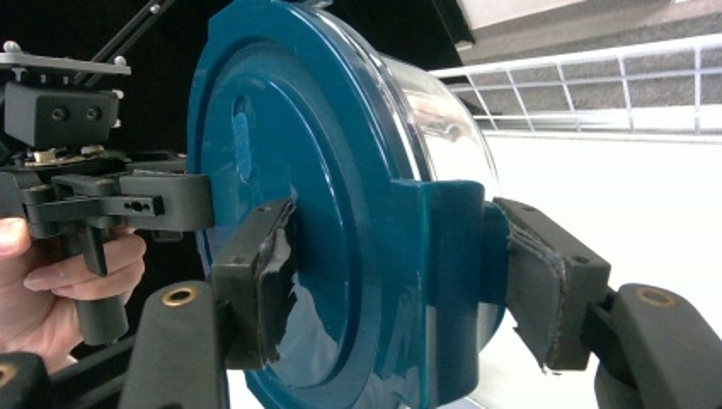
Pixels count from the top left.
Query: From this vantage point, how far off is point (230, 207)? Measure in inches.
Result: around 6.8 in
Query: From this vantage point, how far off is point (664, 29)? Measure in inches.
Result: around 43.7 in
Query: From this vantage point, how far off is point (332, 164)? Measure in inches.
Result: around 3.3 in
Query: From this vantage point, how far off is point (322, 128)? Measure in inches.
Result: around 3.4 in
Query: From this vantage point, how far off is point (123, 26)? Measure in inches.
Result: around 37.2 in
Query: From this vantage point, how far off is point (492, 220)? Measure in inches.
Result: around 3.4 in
